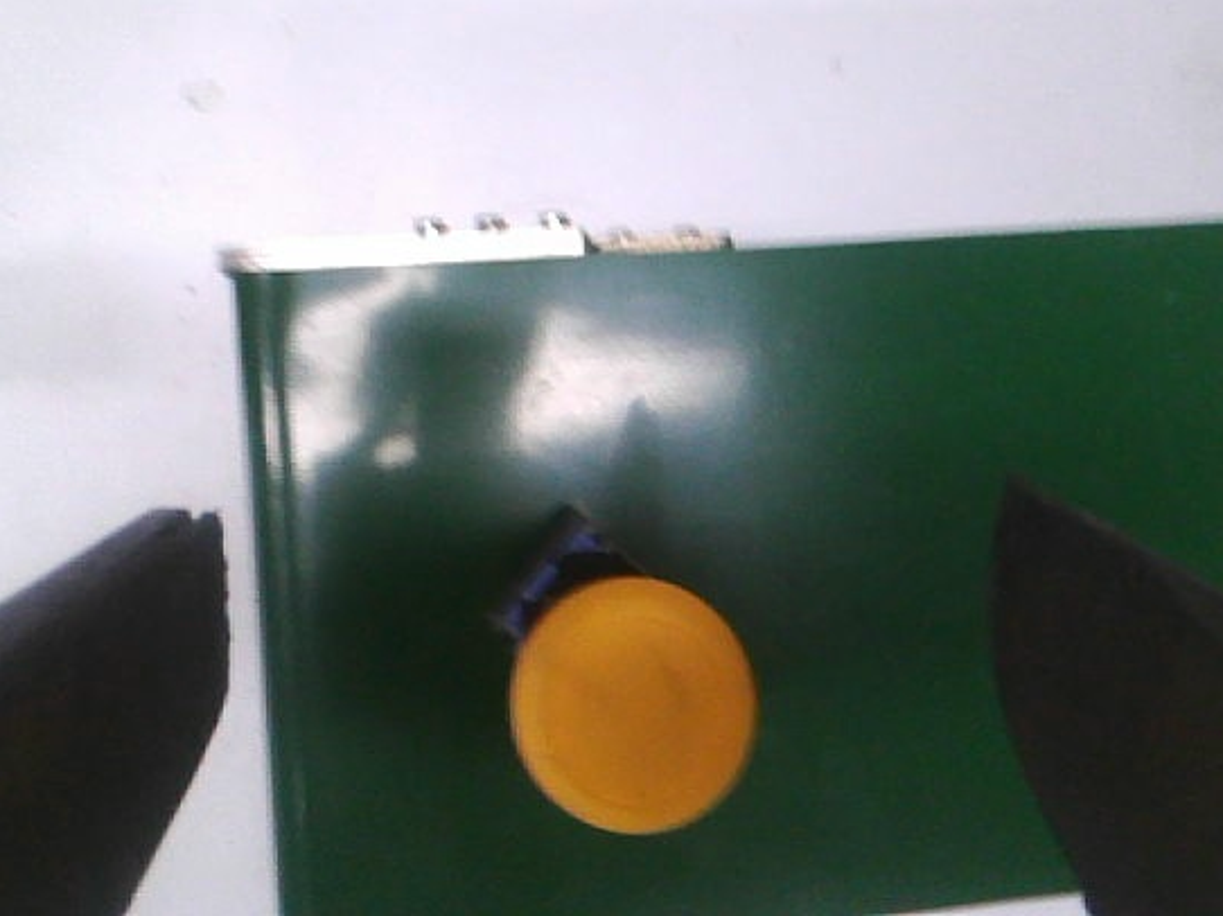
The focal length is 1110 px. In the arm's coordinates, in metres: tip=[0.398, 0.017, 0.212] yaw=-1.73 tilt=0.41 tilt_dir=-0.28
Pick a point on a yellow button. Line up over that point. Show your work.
Yellow button: at (632, 689)
Where the gripper would land: (563, 504)
Error right in the picture ≈ 0.008 m
Error up in the picture ≈ -0.017 m
Picture right, in the arm's axes = (cos(yaw), sin(yaw)) = (cos(-1.73), sin(-1.73)) = (-0.159, -0.987)
Picture up, in the arm's axes = (-sin(yaw), cos(yaw)) = (0.987, -0.159)
Move = error right · picture right + error up · picture up = 0.008 · (-0.159, -0.987) + (-0.017) · (0.987, -0.159) = (-0.018, -0.005) m
New position = tip + move = (0.398, 0.017) + (-0.018, -0.005) = (0.380, 0.012) m
Length of the move = √((-0.018)² + (-0.005)²) = 0.019 m
Lined up already (within 0.02 m)? 0.019 < 0.02, so yes
